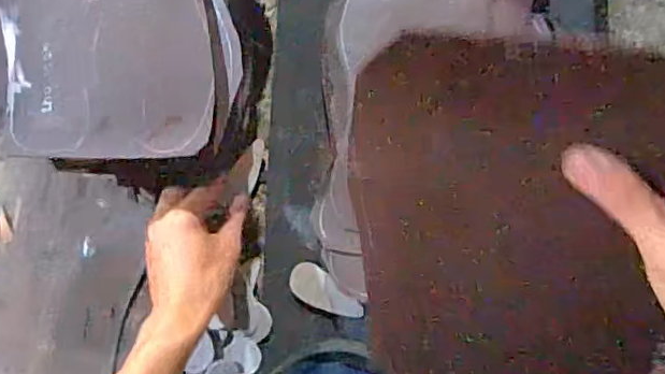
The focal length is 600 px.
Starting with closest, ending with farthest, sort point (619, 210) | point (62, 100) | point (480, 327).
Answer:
1. point (619, 210)
2. point (62, 100)
3. point (480, 327)

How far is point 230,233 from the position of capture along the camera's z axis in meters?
0.50

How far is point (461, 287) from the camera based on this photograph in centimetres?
54.3

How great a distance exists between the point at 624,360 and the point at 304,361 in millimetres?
272

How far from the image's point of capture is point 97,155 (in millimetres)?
456

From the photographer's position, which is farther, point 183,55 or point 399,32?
point 399,32

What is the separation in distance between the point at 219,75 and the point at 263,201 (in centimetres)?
14.7

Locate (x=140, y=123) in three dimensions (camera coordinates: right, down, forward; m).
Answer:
(-0.153, -0.051, 0.459)

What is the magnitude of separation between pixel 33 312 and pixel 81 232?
95 millimetres

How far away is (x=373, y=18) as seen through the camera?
1.854 feet

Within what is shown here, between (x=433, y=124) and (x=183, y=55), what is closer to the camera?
(x=183, y=55)

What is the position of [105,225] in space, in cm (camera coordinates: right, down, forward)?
(-22.6, 3.8, 57.8)

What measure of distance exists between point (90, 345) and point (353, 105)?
0.34 metres

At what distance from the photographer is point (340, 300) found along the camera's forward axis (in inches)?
21.69

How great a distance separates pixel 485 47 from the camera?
550mm

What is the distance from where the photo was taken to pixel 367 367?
537 millimetres

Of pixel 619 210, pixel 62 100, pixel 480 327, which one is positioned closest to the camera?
pixel 619 210

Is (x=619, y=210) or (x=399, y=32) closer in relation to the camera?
(x=619, y=210)

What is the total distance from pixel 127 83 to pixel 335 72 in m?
0.20

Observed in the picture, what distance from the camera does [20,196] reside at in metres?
0.60

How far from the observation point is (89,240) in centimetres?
57.6

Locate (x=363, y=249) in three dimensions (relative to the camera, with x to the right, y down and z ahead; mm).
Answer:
(26, 56, 555)

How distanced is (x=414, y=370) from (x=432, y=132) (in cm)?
20.9
